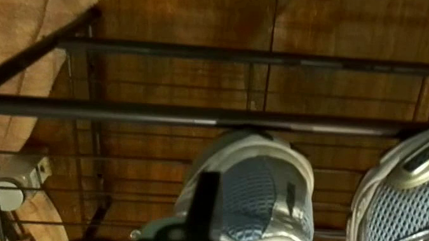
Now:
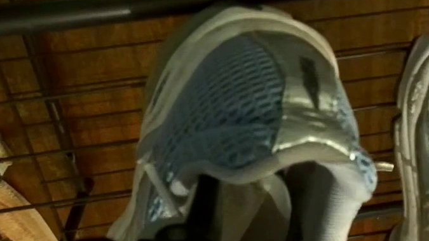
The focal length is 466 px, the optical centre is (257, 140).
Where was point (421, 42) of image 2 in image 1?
[370, 172]
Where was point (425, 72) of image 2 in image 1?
[369, 193]
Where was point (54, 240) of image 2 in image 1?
out of view
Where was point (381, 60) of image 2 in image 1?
[368, 151]
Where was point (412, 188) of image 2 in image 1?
out of view
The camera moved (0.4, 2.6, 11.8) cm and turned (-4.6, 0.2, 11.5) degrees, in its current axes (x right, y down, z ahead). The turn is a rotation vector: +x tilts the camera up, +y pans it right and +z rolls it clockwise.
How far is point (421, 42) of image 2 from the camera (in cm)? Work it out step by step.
In image 1: (370, 172)
Lens distortion: small
Without the rotation = (370, 172) rotated by (4.6, -0.2, -11.5) degrees = (369, 112)
Disparity in y = 112 - 42 = 70 px
Pixels from centre = 112 - 140 = -28 px
Depth = (focal length * move down - pixels from centre * move ahead) / disparity = (466 * 2.6 - (-28) * 11.8) / 70 = (1211.6 - (-330.4)) / 70 = 1542 / 70 = 22.0 cm
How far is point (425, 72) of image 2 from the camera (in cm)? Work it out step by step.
In image 1: (369, 193)
Lens distortion: small
Without the rotation = (369, 193) rotated by (4.6, -0.2, -11.5) degrees = (371, 133)
Disparity in y = 133 - 72 = 61 px
Pixels from centre = 133 - 140 = -7 px
Depth = (focal length * move down - pixels from centre * move ahead) / disparity = (466 * 2.6 - (-7) * 11.8) / 61 = (1211.6 - (-82.6)) / 61 = 1294.2 / 61 = 21.2 cm
